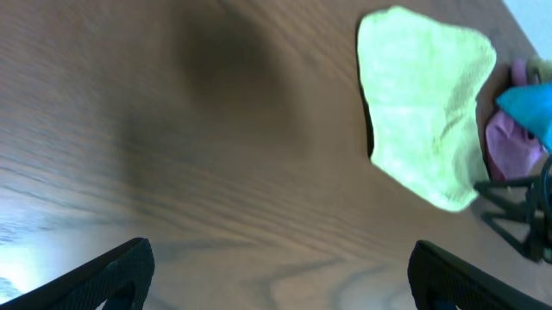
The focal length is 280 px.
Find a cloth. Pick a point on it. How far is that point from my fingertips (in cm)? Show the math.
Where the fingertips would meet: pixel (275, 254), depth ≈ 9.5 cm
Cloth: pixel (426, 58), depth ≈ 39.5 cm
Ahead = object depth - fingertip depth = 39.5 - 9.5 = 30.0 cm
Right of the fingertips ≈ 21.2 cm
Down from the fingertips ≈ -17.1 cm
Total distance = sqrt(ahead^2 + right^2 + down^2) = sqrt(30.0^2 + 21.2^2 + (-17.1)^2) = 40.5 cm
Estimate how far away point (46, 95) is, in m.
0.17
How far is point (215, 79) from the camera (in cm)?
22.9
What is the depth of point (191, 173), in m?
0.22
